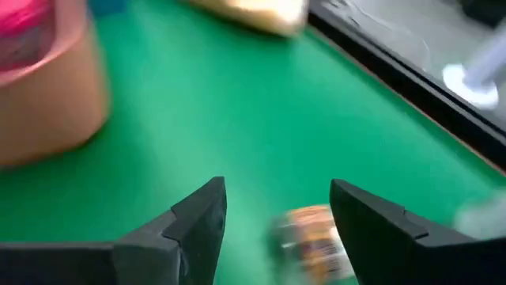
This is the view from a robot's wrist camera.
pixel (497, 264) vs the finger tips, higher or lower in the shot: lower
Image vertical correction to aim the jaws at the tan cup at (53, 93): up
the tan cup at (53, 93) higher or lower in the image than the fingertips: higher
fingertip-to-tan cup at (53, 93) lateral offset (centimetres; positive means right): -12.3
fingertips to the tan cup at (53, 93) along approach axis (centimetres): 4.4
